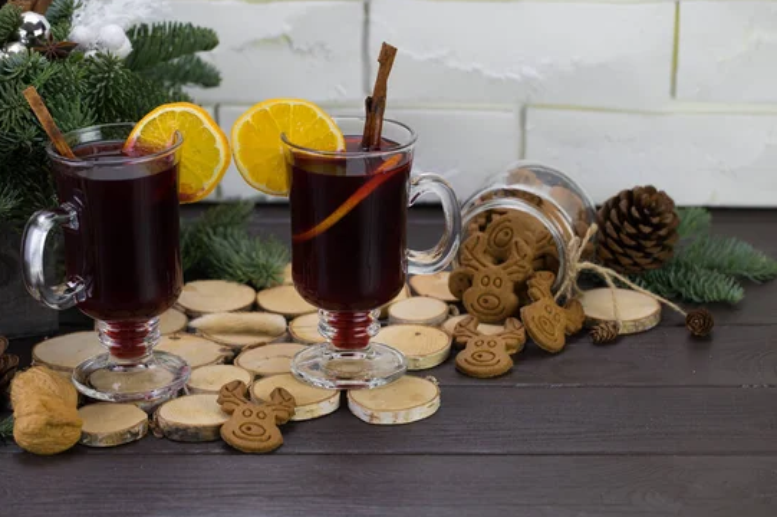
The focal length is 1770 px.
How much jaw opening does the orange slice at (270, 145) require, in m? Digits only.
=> 0.057
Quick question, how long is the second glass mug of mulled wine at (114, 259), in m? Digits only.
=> 0.149
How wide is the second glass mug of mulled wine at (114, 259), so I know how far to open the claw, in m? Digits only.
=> 0.083
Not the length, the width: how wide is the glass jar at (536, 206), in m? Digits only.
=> 0.076
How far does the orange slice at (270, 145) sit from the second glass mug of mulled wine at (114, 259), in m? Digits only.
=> 0.108
